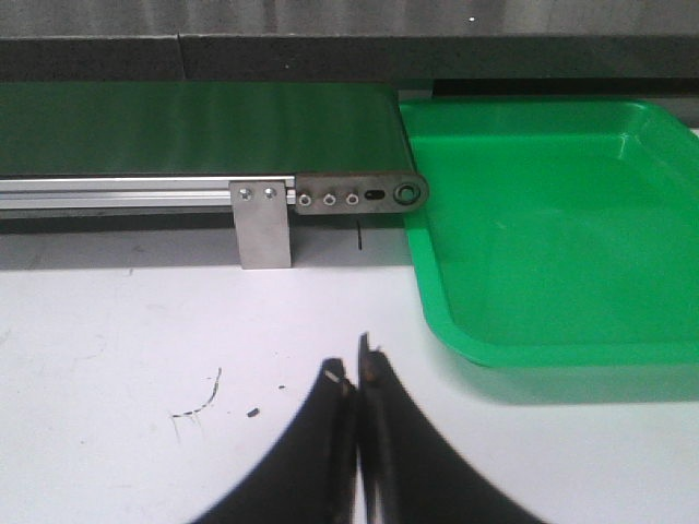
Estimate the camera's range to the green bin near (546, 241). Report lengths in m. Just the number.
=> 0.389
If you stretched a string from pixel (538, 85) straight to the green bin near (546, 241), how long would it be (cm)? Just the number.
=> 19.4
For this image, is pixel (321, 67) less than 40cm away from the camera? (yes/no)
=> no
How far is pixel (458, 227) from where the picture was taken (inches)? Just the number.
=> 15.9
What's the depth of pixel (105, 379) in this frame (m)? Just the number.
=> 0.289
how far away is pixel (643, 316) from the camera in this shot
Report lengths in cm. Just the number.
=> 33.0
